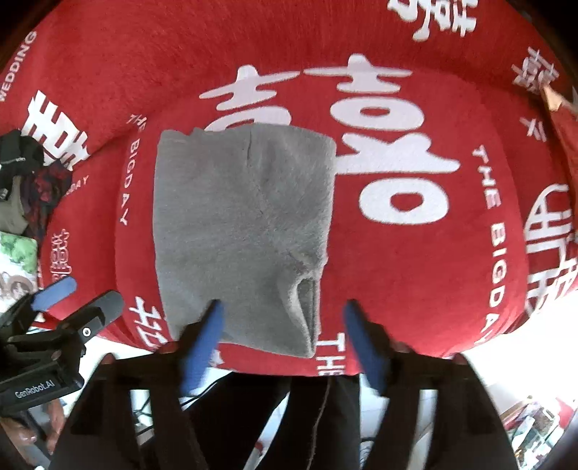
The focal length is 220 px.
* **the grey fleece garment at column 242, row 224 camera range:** 24 cm
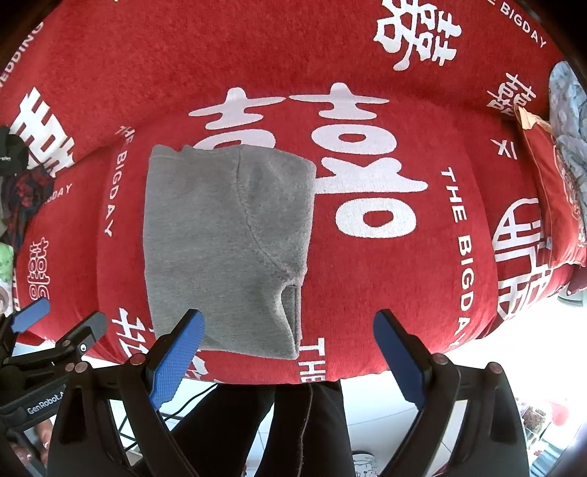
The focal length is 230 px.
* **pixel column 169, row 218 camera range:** 26 cm
